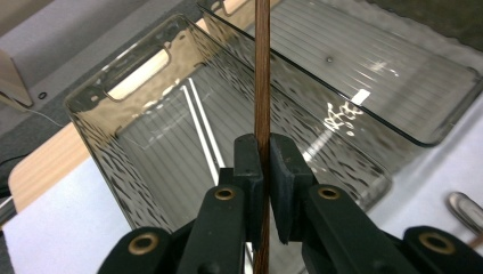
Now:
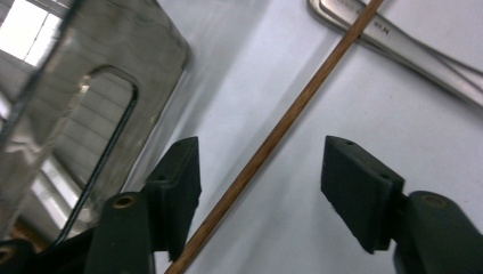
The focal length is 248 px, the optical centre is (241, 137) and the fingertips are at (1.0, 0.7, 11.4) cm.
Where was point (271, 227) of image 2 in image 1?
out of view
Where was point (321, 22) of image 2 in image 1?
[456, 217]
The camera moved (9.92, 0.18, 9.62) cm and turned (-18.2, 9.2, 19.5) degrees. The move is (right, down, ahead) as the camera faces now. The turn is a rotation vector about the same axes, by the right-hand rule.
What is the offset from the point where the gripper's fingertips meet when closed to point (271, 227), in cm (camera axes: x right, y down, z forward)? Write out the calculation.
Same point in image 1: out of view, so can't triangulate
Estimated depth ≈ 13.1 cm
Right of the camera = (x - centre x) × depth / focal length = (271 - 241) × 13.1 / 248 = 1.6 cm
Down from the camera = (y - centre y) × depth / focal length = (227 - 137) × 13.1 / 248 = 4.8 cm
Offset = (right, down, depth) - fingertips = (1.6, 4.8, 13.1) - (1.0, 0.7, 11.4) = (0.6, 4.1, 1.7) cm
Between the fingers? no
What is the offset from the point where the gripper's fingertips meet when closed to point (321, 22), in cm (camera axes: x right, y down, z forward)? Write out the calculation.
Same point in image 1: (456, 217)
Lens distortion: small
Without the rotation = (456, 217) rotated by (18.2, -9.2, -19.5) degrees = (394, 72)
Parallax in x = 394 - 321 = 73 px
Pixels from centre = 394 - 241 = 153 px
Depth = (focal length × move right - pixels from centre × move ahead) / parallax = (248 × 9.92 - 153 × 9.62) / 73 = (2460.16 - 1471.86) / 73 = 988.3 / 73 = 13.5 cm
Right of the camera = (x - centre x) × depth / focal length = (321 - 241) × 13.5 / 248 = 4.4 cm
Down from the camera = (y - centre y) × depth / focal length = (22 - 137) × 13.5 / 248 = -6.3 cm
Offset = (right, down, depth) - fingertips = (4.4, -6.3, 13.5) - (1.0, 0.7, 11.4) = (3.4, -7.0, 2.1) cm
Between the fingers? no
